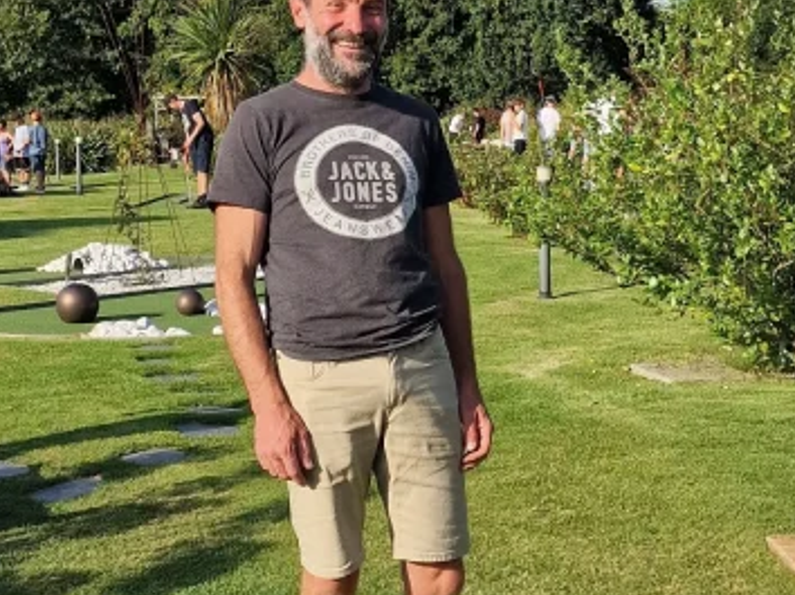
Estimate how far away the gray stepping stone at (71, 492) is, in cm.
678.5
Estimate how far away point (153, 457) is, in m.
7.465
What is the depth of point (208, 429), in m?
8.102
